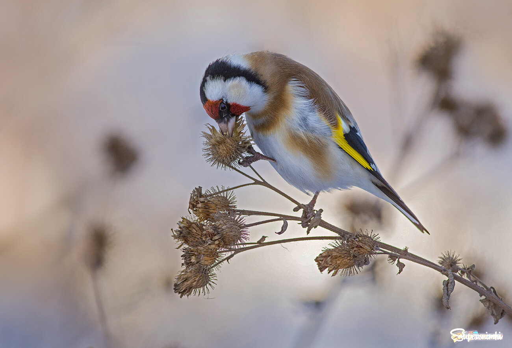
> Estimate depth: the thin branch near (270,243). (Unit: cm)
22.4 centimetres
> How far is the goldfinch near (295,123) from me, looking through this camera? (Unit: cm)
26.5 centimetres
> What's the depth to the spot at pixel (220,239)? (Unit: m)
0.224 metres
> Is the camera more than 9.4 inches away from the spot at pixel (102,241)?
yes
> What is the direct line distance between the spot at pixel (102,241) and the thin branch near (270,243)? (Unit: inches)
5.2 inches
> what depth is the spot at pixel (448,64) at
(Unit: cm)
31.2 centimetres
